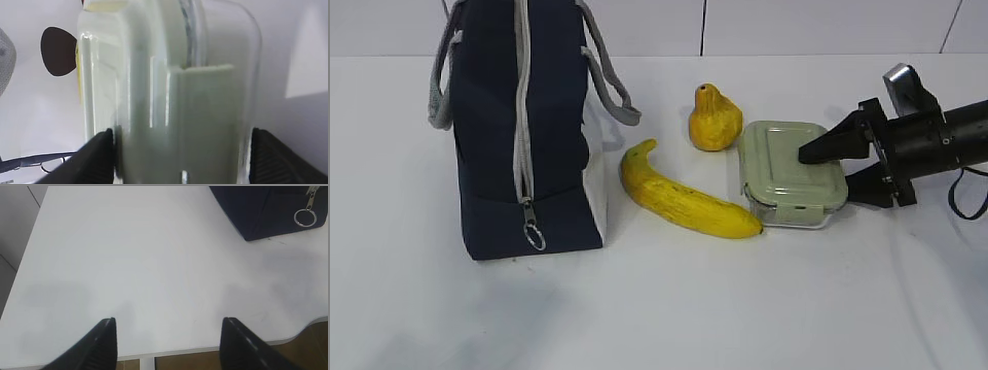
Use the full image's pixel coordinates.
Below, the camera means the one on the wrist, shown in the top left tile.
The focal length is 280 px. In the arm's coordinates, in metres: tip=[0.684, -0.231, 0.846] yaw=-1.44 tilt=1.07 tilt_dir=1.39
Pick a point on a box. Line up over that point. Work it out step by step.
Box: at (170, 105)
Going straight down, the gripper lands at: (181, 147)
Error right in the image ≈ 0.029 m, after correcting for the viewing angle (in raw pixels, the point is left of the landing spot)
Error up in the image ≈ 0.025 m
Image right, in the arm's axes = (cos(yaw), sin(yaw)) = (cos(-1.44), sin(-1.44)) = (0.130, -0.991)
Image up, in the arm's axes = (-sin(yaw), cos(yaw)) = (0.991, 0.130)
Move = error right × image right + error up × image up = 0.029 × (0.130, -0.991) + 0.025 × (0.991, 0.130) = (0.029, -0.025) m
Goal = tip + move = (0.684, -0.231) + (0.029, -0.025) = (0.713, -0.256) m
Distance to move = √(0.029² + (-0.025)²) = 0.038 m
Lined up before the move (within 0.02 m)? 0.038 ≥ 0.02, so no
